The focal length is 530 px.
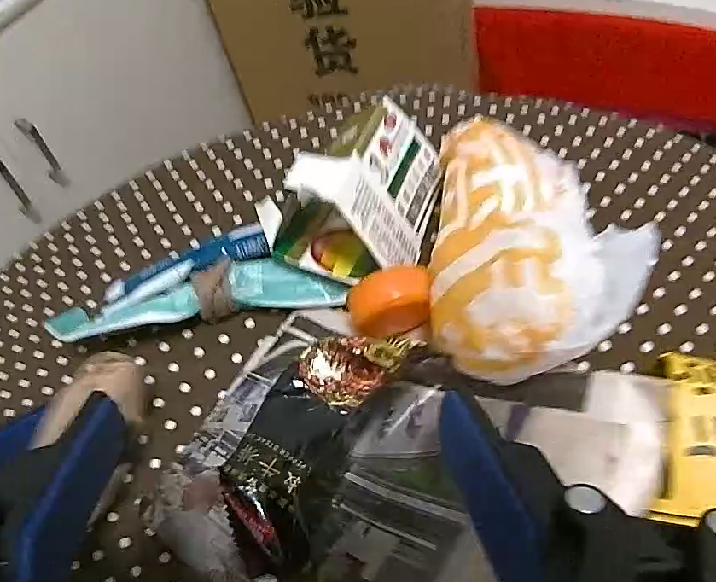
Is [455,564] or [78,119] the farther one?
[78,119]

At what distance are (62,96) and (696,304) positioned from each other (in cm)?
76.2

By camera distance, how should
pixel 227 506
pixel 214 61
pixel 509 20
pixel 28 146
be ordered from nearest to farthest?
1. pixel 227 506
2. pixel 28 146
3. pixel 214 61
4. pixel 509 20

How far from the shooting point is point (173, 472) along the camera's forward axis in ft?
0.534

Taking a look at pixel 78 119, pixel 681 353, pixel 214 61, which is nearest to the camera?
pixel 681 353

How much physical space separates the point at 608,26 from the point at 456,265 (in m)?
1.169

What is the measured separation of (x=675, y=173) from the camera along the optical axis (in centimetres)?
21.7

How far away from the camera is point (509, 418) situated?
133 mm

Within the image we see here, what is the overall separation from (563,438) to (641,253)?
0.170ft

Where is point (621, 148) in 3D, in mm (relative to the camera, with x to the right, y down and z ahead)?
(135, -68, 234)

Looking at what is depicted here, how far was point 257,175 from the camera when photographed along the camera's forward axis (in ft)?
0.867

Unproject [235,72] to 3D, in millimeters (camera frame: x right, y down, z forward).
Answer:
(-248, -458, 1009)

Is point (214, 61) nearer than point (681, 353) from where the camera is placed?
No

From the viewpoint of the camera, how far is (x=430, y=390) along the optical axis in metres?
0.153

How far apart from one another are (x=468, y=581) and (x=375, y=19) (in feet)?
2.920

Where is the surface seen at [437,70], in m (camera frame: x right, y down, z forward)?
(0.153, -0.393, 0.886)

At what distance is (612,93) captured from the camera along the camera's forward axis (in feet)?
3.712

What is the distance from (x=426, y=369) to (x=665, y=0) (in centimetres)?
128.8

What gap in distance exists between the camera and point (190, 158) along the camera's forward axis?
287mm

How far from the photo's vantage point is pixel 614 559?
67mm

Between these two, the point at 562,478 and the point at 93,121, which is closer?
the point at 562,478

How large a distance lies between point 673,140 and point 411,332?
0.608ft

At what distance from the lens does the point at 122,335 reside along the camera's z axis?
0.215 metres
